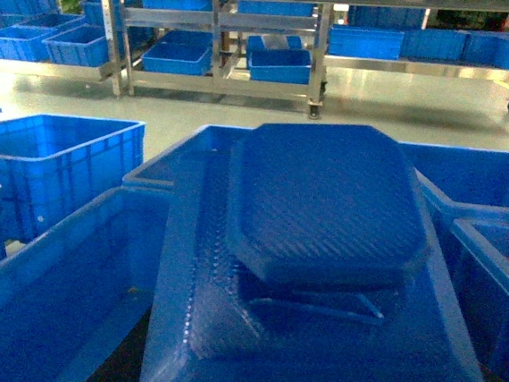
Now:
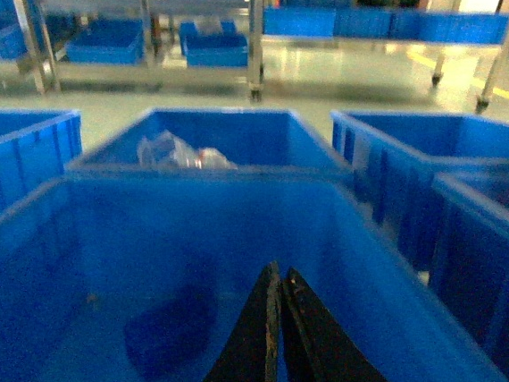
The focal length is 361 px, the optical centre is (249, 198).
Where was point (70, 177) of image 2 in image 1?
[126, 188]
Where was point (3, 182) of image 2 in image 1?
[74, 183]
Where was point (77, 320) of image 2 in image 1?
[118, 308]
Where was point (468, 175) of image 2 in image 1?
[490, 223]
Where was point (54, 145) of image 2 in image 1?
[119, 152]
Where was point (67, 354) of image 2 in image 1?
[106, 335]
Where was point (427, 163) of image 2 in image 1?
[449, 206]
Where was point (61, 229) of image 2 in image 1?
[113, 231]
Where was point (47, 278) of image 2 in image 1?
[98, 270]
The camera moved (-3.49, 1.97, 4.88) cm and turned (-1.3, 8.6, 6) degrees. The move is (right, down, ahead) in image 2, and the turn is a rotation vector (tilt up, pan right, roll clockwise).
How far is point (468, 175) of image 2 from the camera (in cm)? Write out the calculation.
Match in image 1: (490, 223)
Lens distortion: small
Corrected for the turn = (490, 223) rotated by (1.3, -8.6, -6) degrees = (419, 193)
Disparity in x = 419 − 468 = -49 px
Pixels from centre = 419 − 249 = 170 px
Depth = (focal length × move right − pixels from centre × move ahead) ÷ disparity = (361 × (-3.49) − 170 × 4.88) ÷ (-49) = (-1259.89 − 829.6) ÷ (-49) = -2089.49 ÷ (-49) = 42.6 cm
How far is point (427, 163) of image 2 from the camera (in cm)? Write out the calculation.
Match in image 1: (449, 206)
Lens distortion: small
Corrected for the turn = (449, 206) rotated by (1.3, -8.6, -6) degrees = (383, 181)
Disparity in x = 383 − 427 = -44 px
Pixels from centre = 383 − 249 = 134 px
Depth = (focal length × move right − pixels from centre × move ahead) ÷ disparity = (361 × (-3.49) − 134 × 4.88) ÷ (-44) = (-1259.89 − 653.92) ÷ (-44) = -1913.81 ÷ (-44) = 43.5 cm
